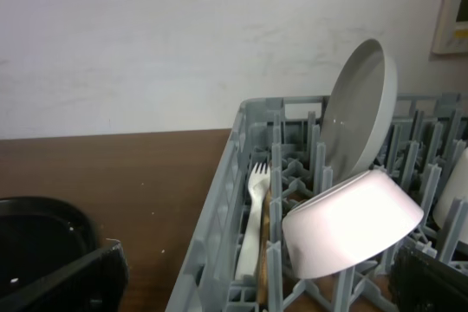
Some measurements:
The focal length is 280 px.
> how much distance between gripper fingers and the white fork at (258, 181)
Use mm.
245
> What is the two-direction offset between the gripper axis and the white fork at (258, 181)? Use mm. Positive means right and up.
[-2, -99]
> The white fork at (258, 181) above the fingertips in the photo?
yes
